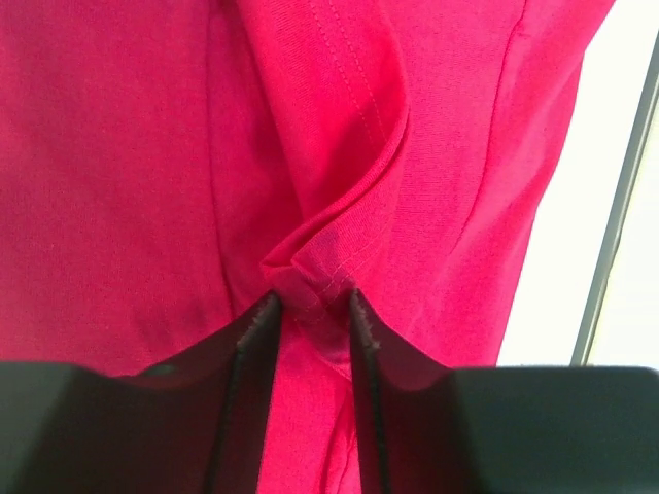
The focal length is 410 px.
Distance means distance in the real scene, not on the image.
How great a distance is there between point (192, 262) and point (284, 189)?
42mm

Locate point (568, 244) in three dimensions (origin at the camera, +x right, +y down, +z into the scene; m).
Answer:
(0.145, -0.004, 0.243)

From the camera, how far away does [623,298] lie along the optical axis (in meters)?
0.276

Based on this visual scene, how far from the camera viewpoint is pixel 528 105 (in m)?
0.190

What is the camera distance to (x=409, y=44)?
159 millimetres

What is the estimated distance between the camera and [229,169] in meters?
0.140

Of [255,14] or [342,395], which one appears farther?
[342,395]

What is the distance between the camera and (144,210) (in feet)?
0.429

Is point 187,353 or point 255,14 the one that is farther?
point 255,14

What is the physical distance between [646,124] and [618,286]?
0.105 meters

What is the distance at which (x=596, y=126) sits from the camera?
0.227m

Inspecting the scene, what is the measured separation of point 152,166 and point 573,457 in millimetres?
131

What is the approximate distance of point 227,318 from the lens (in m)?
0.153

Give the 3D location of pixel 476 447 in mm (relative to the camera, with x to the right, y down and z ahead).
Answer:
(11, 15, 30)

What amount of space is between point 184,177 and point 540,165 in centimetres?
17.4

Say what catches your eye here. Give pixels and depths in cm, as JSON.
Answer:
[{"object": "red t-shirt", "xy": [124, 154], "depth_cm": 12.4}]

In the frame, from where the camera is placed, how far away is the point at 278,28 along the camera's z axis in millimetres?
130

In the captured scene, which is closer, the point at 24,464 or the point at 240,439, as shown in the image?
the point at 24,464
